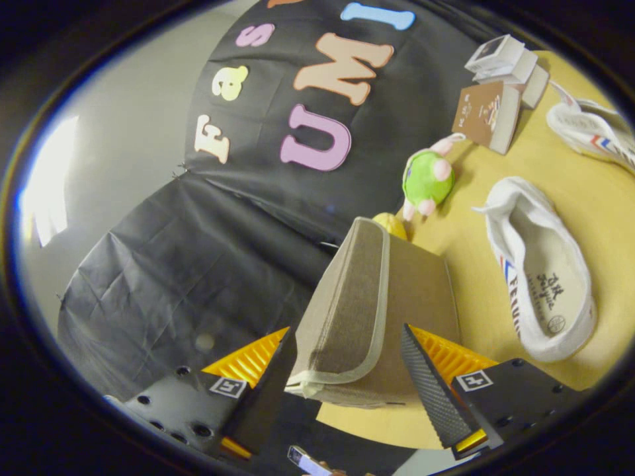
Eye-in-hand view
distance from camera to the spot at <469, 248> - 272 millimeters
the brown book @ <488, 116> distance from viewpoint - 251 millimeters
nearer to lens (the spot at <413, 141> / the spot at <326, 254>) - the spot at <413, 141>
